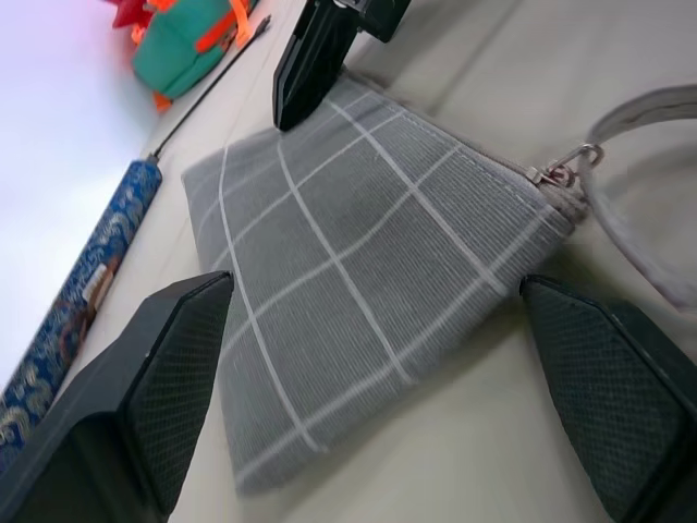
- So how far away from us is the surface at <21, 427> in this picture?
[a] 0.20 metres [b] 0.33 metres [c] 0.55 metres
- [b] 0.33 metres
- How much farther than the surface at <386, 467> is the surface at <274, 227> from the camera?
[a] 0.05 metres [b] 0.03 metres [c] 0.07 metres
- [c] 0.07 metres
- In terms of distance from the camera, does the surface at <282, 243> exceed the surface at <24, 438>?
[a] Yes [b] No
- [b] No
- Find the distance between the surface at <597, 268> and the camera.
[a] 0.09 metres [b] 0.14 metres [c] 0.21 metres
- [a] 0.09 metres
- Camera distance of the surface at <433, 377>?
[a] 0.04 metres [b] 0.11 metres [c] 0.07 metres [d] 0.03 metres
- [b] 0.11 metres
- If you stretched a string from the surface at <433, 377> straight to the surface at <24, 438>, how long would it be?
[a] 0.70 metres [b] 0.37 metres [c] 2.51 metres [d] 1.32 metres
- [b] 0.37 metres
